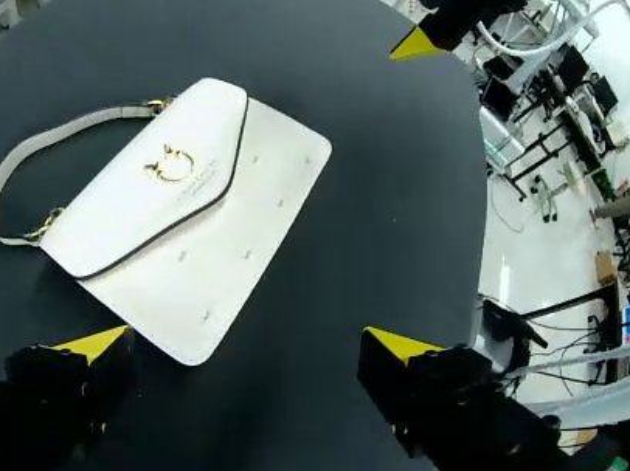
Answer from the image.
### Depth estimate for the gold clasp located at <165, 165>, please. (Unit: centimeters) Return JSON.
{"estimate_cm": 20.3}

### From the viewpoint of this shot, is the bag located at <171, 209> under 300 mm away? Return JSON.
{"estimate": true}

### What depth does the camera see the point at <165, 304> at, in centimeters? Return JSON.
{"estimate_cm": 17.5}

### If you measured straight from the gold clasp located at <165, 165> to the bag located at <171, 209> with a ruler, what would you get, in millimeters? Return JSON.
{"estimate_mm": 36}

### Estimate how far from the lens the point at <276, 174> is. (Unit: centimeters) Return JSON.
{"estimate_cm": 24.2}

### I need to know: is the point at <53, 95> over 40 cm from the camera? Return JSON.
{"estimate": false}

